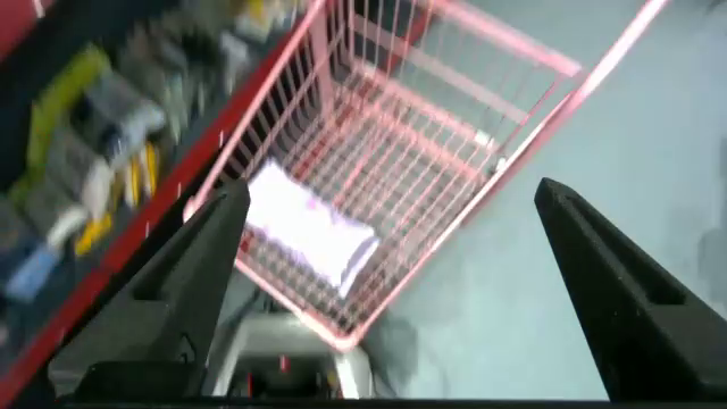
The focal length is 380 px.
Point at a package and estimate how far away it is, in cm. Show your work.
Position in the image: (76, 166)
Edge pixels: (51, 143), (108, 197)
Size in the image = √((108 − 51)² + (197 − 143)²) = 79 px
Real size ≈ 16.9 cm
Depth = focal length × real size / size in the image = 380 × 16.9 / 79 = 81.3 cm
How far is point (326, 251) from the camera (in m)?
0.554
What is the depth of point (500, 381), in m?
1.060
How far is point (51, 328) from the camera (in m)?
0.852
